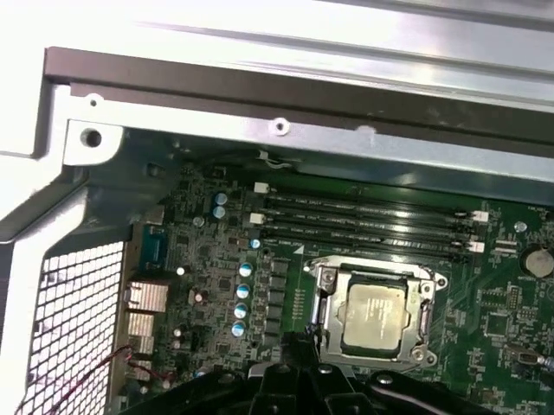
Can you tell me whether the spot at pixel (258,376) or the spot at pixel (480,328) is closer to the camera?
the spot at pixel (258,376)
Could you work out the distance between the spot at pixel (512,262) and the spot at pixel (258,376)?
8.8 in
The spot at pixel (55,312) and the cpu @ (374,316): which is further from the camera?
the cpu @ (374,316)
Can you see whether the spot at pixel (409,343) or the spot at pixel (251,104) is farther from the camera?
the spot at pixel (409,343)
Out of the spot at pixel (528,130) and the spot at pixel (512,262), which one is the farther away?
the spot at pixel (512,262)
